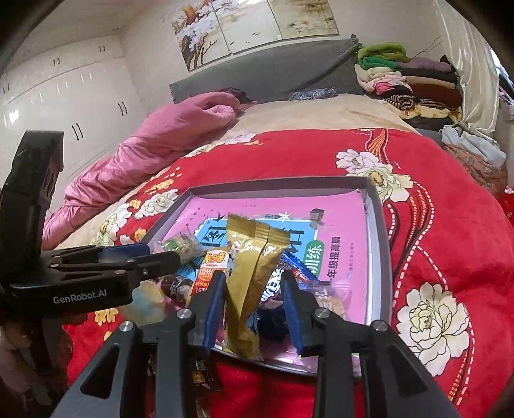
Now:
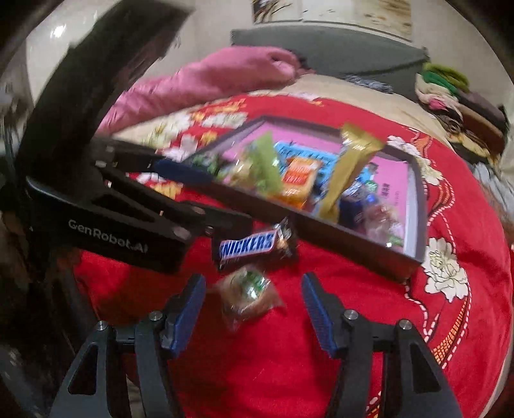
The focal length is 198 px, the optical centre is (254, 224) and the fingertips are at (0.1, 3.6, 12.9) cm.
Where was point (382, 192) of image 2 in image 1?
[330, 254]
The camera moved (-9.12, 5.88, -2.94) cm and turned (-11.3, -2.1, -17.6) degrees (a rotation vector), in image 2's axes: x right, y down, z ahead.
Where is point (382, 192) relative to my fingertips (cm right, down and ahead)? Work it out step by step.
In image 1: (330, 254)
Lens distortion: too large to triangulate
Estimated depth ≈ 21.6 cm
Right of the camera ≈ 16.6 cm
Down from the camera ≈ -4.2 cm
From the fingertips = (right, down, depth) − fingertips = (16.6, -4.2, 21.6) − (0.1, 3.6, 12.9) = (16.5, -7.8, 8.7) cm
Between the fingers? no
